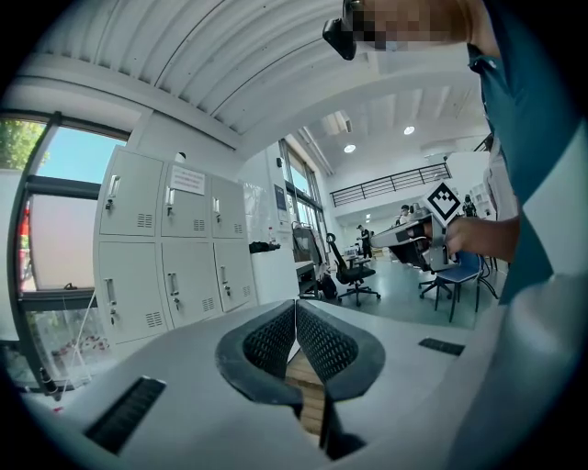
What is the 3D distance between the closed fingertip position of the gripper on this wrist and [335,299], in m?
2.613

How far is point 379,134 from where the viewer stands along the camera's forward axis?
544.7 cm

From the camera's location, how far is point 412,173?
5.340 meters

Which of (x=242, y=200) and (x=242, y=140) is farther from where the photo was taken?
(x=242, y=140)

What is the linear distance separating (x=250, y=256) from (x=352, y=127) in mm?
6021

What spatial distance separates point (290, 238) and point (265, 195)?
1239 millimetres

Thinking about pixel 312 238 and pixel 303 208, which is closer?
pixel 312 238

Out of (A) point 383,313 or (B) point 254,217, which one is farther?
(A) point 383,313

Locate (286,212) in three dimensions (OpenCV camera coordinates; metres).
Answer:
(-0.153, -0.394, 2.695)

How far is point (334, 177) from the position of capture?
7.009 m

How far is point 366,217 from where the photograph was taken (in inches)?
249.52

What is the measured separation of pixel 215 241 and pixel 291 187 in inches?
132.57

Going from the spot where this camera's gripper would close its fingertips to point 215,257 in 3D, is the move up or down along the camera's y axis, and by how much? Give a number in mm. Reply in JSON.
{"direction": "down", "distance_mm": 103}

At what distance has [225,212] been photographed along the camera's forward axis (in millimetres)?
923

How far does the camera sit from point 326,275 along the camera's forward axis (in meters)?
2.659

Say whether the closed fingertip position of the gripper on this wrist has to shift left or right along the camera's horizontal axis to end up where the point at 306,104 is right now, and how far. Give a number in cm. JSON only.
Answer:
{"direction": "right", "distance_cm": 13.3}

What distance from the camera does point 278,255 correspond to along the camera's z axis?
1.278m

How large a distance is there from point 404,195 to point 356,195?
243.8 centimetres

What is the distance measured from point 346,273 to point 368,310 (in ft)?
2.154

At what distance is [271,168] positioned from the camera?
2.583 metres

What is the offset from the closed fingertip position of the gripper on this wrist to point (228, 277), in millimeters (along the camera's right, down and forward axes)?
(-436, 243, 720)

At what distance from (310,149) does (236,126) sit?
15.525 ft

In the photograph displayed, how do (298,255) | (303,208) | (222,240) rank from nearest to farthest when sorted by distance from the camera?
(222,240) → (298,255) → (303,208)

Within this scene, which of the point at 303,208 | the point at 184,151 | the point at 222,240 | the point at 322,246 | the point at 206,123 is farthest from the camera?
the point at 303,208

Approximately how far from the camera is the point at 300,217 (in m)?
4.012

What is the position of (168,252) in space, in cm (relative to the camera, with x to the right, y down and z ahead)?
(-62.7, 10.3, 54.9)

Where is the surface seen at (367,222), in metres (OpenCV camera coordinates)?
(3.611, -0.481, 6.279)
